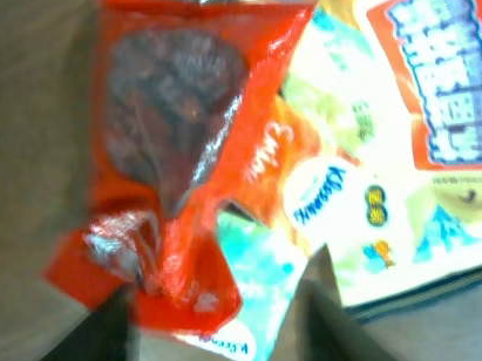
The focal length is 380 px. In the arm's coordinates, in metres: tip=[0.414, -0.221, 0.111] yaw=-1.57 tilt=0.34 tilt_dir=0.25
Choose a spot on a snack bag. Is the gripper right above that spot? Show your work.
Snack bag: at (191, 56)
Spot straight below the gripper: (234, 213)
Error right in the picture: about -0.014 m
Error up in the picture: about 0.066 m
Picture right, in the arm's axes = (cos(yaw), sin(yaw)) = (cos(-1.57), sin(-1.57)) = (0.001, -1.000)
Picture up, in the arm's axes = (-sin(yaw), cos(yaw)) = (1.000, 0.001)
Move = error right * picture right + error up * picture up = -0.014 * (0.001, -1.000) + 0.066 * (1.000, 0.001) = (0.066, 0.014) m
New position = tip + move = (0.414, -0.221) + (0.066, 0.014) = (0.480, -0.207) m
Length of the move = sqrt(0.066^2 + 0.014^2) = 0.067 m
Lined up (within 0.02 m)? 0.067 >= 0.02, so no
